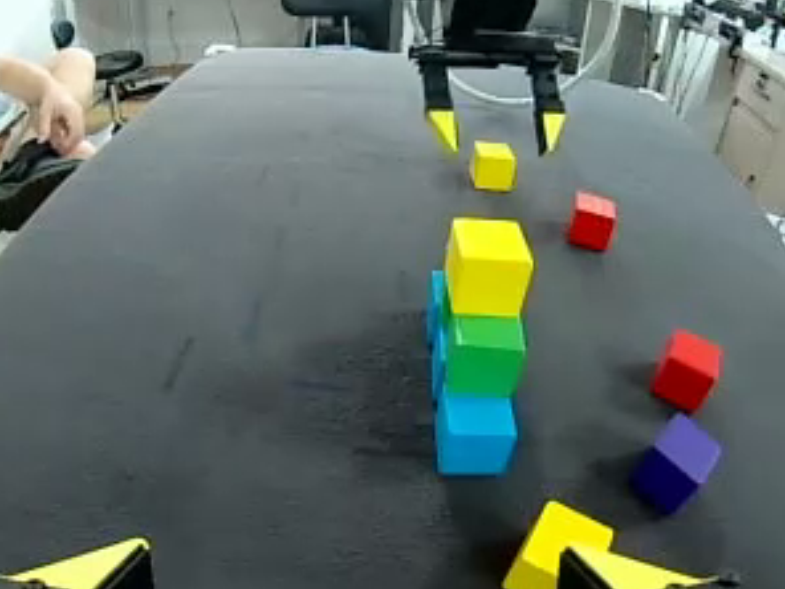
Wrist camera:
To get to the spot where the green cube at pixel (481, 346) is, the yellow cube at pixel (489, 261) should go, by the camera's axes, 2 millimetres to the left, 34 millimetres down and 6 millimetres forward.
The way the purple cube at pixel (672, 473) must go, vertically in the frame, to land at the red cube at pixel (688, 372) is up.
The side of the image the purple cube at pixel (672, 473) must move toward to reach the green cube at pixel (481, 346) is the left.
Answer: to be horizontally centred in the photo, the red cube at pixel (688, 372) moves left.
